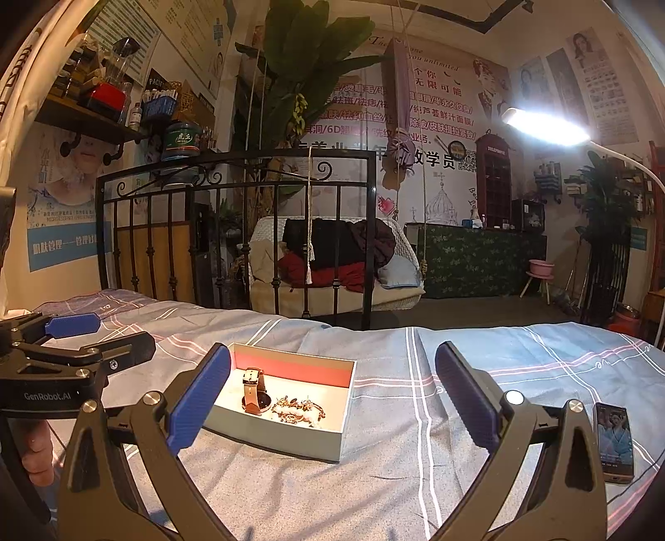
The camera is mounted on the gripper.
Question: Checking: how far is the spot at pixel (417,321) from my camera right now?
Answer: about 1.83 m

Question: Is the spot at pixel (162,305) or the spot at pixel (168,367) the nearer one?
Answer: the spot at pixel (168,367)

Question: What's the z-distance of the spot at pixel (331,127) from the camera?
Answer: about 2.48 m

Question: Along the optical axis, what's the offset from the spot at pixel (244,442) to the spot at pixel (269,61)?
Answer: about 1.34 m

Question: For this image, determine the depth of the spot at pixel (232,59).
Answer: about 1.97 m

Question: How distant is the spot at pixel (244,442) from the spot at pixel (417,321)?
Answer: about 1.79 m

Question: If I drew a straight line from the spot at pixel (269,61) to the spot at pixel (331,127), how long would it be?
Answer: about 1.06 m

